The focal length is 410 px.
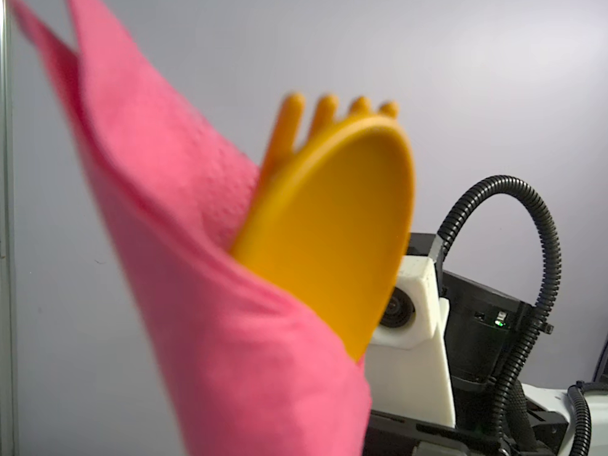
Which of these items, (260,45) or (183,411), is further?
(260,45)

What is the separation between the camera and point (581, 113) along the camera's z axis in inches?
23.66

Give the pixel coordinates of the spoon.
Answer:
[337, 243]

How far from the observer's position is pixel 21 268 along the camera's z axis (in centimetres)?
70.8

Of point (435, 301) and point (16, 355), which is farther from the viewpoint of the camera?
point (16, 355)

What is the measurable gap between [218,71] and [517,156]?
1.491 ft

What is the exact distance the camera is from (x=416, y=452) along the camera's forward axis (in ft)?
0.522

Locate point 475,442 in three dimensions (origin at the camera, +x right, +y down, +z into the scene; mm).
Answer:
(77, 90, 175)

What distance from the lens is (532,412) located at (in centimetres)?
29.4

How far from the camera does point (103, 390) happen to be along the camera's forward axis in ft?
2.380

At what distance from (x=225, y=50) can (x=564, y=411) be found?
590 mm

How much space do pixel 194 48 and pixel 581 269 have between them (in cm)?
66.2

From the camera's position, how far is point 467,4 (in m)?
0.599

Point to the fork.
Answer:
(331, 109)

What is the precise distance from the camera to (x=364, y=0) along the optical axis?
2.002 feet

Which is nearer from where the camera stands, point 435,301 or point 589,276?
point 435,301

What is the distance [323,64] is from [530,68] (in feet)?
0.963

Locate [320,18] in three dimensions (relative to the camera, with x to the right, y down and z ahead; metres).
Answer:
(0.024, -0.271, 0.619)

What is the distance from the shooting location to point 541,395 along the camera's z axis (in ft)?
1.062
